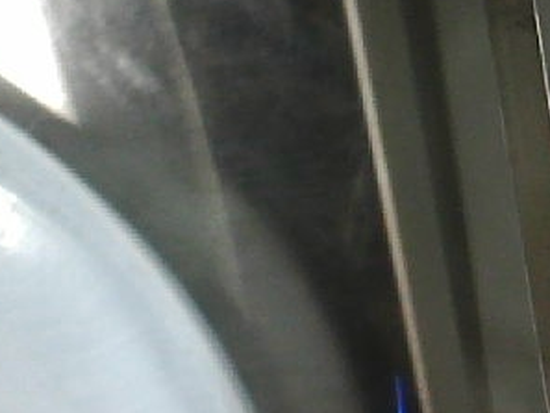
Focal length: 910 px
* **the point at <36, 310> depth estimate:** 15.4 centimeters
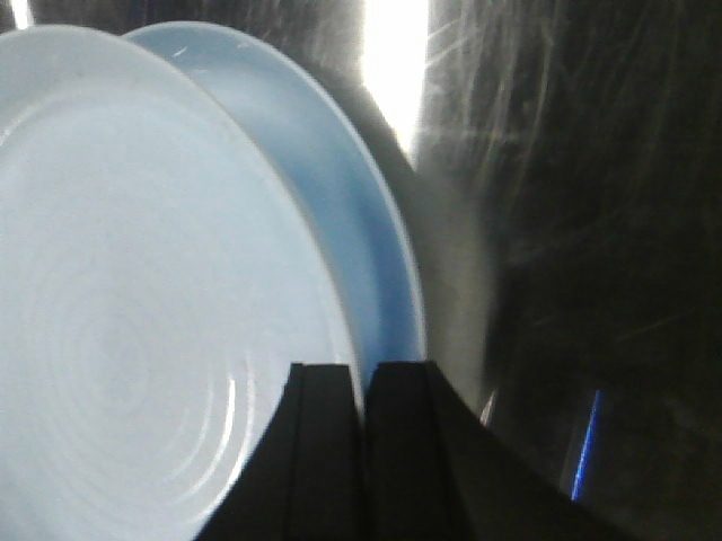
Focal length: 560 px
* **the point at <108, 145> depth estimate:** 17.1 centimeters
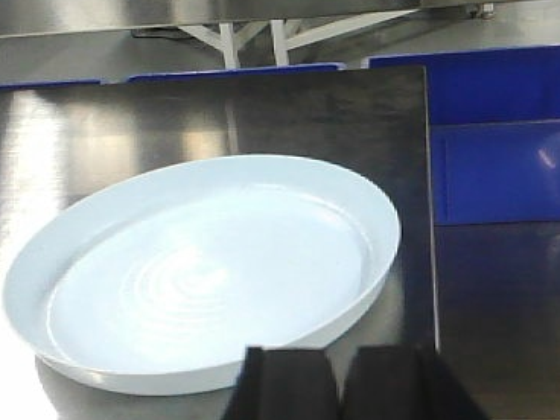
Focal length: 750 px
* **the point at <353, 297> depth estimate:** 33.9 centimeters
